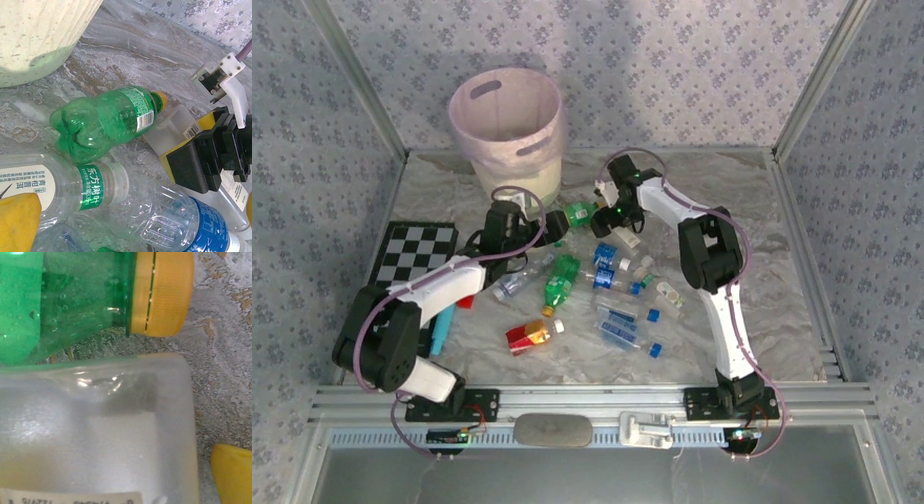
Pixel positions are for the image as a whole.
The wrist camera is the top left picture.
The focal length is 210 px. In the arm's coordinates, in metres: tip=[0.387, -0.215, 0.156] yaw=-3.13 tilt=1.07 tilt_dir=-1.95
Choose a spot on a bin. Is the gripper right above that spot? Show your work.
Bin: pixel (21, 31)
Where the gripper would land: (74, 217)
Offset right in the image ≈ -0.073 m
Offset up in the image ≈ 0.115 m
Image right, in the arm's axes = (cos(yaw), sin(yaw)) = (cos(-3.13), sin(-3.13)) = (-1.000, -0.012)
Image up, in the arm's axes = (-sin(yaw), cos(yaw)) = (0.012, -1.000)
Move = offset right × image right + offset up × image up = -0.073 × (-1.000, -0.012) + 0.115 × (0.012, -1.000) = (0.074, -0.114) m
Goal = tip + move = (0.387, -0.215) + (0.074, -0.114) = (0.461, -0.329) m
Length of the move = √(0.074² + (-0.114)²) = 0.136 m
Lined up (within 0.02 m)? 0.136 ≥ 0.02, so no
